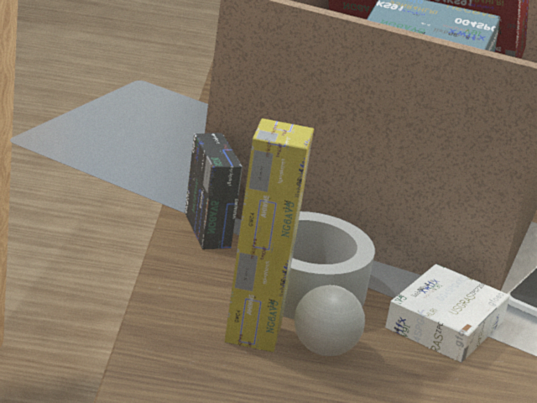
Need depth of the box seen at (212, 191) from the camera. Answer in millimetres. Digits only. 1101
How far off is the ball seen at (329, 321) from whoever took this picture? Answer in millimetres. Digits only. 973
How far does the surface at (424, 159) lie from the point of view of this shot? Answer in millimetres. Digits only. 1094
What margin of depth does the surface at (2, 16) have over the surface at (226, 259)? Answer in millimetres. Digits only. 611
